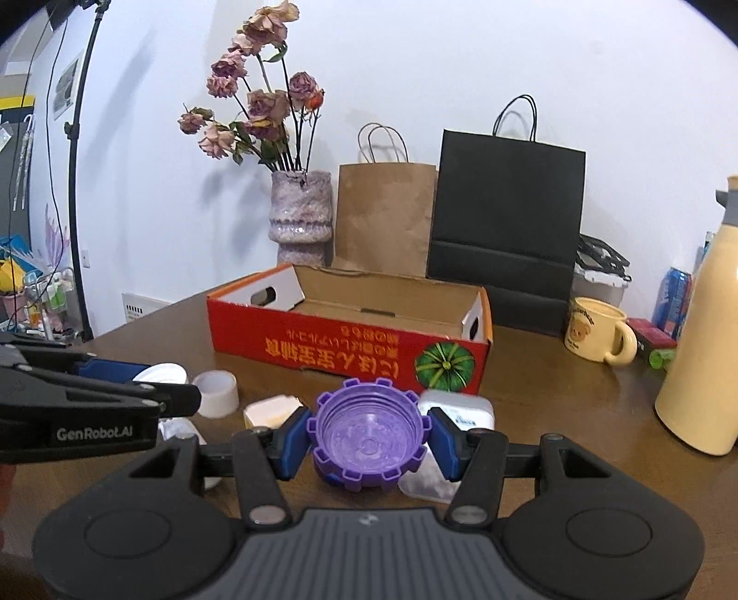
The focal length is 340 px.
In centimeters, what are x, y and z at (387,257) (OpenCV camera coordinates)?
(3.2, -14.5, 64.4)

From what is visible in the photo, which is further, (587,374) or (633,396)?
(587,374)

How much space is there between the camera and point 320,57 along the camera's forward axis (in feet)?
1.954

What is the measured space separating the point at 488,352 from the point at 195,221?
2.982ft

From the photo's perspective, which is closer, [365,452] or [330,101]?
[365,452]

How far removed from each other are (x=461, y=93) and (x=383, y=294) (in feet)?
1.460

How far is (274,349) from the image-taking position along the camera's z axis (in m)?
0.380

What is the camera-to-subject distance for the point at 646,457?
0.808ft

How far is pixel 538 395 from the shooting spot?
1.183 feet

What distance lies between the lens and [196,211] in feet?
2.831

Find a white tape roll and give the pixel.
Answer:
(216,393)

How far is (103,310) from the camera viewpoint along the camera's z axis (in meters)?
1.246

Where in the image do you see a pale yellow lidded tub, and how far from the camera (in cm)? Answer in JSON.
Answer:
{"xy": [272, 411], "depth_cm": 24.4}

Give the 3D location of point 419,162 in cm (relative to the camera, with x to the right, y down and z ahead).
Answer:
(9.9, -34.6, 63.0)

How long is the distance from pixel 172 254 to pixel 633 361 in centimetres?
123.4

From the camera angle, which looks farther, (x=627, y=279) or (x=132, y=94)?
(x=132, y=94)

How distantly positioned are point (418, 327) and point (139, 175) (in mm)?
1101

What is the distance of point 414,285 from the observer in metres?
0.539

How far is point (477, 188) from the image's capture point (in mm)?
517
